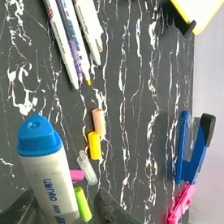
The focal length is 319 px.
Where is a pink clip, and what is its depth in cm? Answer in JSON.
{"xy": [179, 206], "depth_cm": 64.8}
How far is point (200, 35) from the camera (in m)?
0.703
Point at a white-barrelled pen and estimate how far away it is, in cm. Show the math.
Position in the image: (52, 204)
Opposite edges: (39, 204), (74, 194)
Apparent span = √((74 − 39)² + (204 − 194)²) = 36 px
True span ≈ 1.3 cm
Depth = focal length × true span / apparent span = 319 × 1.3 / 36 = 11.5 cm
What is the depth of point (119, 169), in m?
0.437
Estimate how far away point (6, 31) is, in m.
0.253
